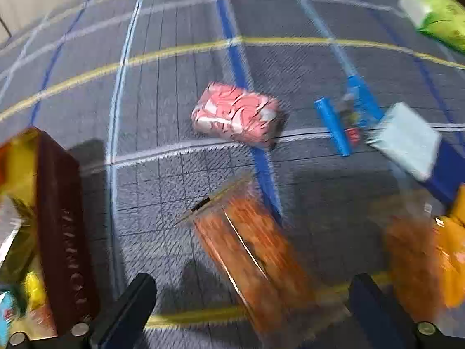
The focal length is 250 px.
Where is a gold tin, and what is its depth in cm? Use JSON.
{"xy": [60, 214], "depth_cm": 12.1}
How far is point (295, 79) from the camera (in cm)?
18.8
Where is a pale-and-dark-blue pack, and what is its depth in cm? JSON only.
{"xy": [419, 147], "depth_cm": 15.8}
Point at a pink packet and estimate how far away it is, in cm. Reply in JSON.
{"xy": [235, 114], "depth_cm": 14.6}
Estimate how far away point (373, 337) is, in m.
0.079
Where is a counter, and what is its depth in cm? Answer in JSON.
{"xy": [172, 89], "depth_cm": 18.0}
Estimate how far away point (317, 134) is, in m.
0.173
